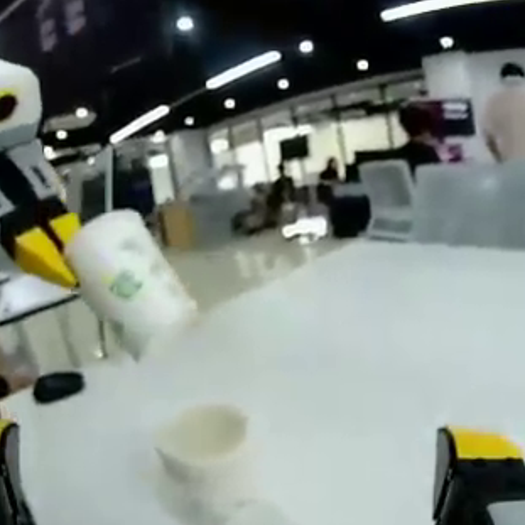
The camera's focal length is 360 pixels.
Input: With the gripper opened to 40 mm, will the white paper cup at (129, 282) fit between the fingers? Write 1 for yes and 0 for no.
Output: 0
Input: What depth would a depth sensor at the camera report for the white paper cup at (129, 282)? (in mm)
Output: 212
